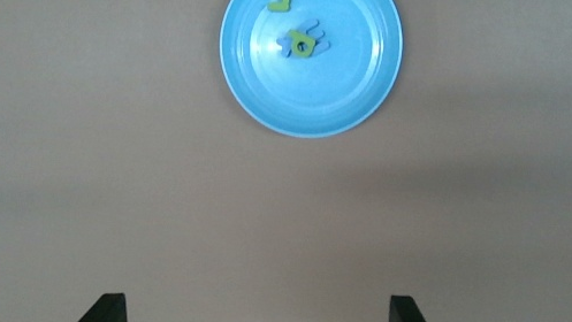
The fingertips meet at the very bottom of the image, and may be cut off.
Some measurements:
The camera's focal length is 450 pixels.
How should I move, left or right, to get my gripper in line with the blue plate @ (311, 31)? right
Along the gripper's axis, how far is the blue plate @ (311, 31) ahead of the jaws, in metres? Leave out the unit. 0.352
